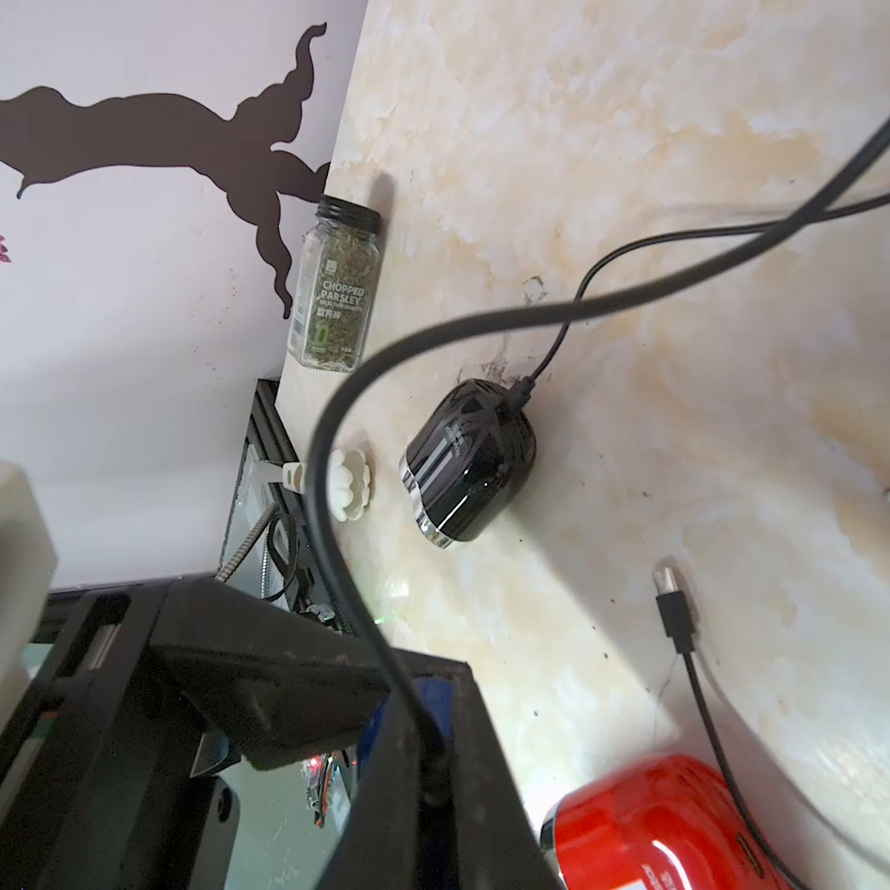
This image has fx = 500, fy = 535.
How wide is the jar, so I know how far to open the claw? About 5.3 centimeters.
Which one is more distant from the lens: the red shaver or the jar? The jar.
